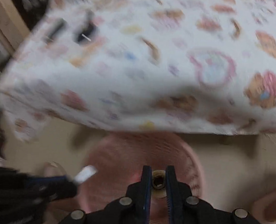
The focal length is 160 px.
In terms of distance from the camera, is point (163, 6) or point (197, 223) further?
point (163, 6)

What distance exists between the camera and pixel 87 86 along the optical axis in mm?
132

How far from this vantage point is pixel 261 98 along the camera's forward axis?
86 mm

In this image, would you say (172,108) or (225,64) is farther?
(172,108)

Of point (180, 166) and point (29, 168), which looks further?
point (29, 168)

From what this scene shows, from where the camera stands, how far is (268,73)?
82 mm

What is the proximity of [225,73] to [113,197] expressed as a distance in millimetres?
395

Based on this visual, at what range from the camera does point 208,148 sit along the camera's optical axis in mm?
461

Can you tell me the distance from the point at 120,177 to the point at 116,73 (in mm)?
374

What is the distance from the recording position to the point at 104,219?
0.191 feet

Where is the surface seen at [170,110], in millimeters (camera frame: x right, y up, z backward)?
(26, 2, -127)

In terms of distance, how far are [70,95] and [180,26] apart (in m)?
0.12

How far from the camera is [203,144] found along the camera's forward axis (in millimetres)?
472

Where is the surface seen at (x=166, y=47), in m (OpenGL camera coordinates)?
(0.021, 0.050, -0.114)

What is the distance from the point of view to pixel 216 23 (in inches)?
4.91

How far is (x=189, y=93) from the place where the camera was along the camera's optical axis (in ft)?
0.34

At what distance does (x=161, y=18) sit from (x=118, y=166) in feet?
1.17
